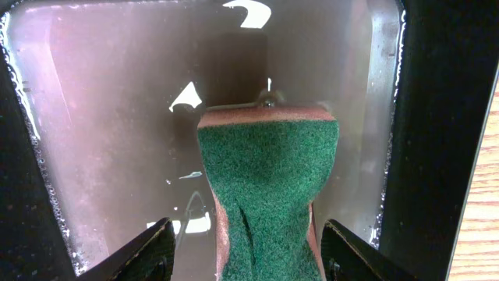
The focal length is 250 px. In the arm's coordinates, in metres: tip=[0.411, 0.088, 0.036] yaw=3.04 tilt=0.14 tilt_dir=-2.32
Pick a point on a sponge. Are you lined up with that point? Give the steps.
Sponge: at (267, 145)
Going straight down, the gripper lands at: (245, 218)
Error right in the picture: about 0.008 m
Error up in the picture: about 0.030 m
Picture right, in the arm's axes = (cos(yaw), sin(yaw)) = (cos(3.04), sin(3.04)) = (-0.995, 0.101)
Picture up, in the arm's axes = (-sin(yaw), cos(yaw)) = (-0.101, -0.995)
Move = error right * picture right + error up * picture up = 0.008 * (-0.995, 0.101) + 0.030 * (-0.101, -0.995) = (-0.011, -0.029) m
New position = tip + move = (0.411, 0.088) + (-0.011, -0.029) = (0.400, 0.059) m
Distance to move = sqrt((-0.011)^2 + (-0.029)^2) = 0.031 m
Lined up (within 0.02 m)? 0.031 >= 0.02, so no
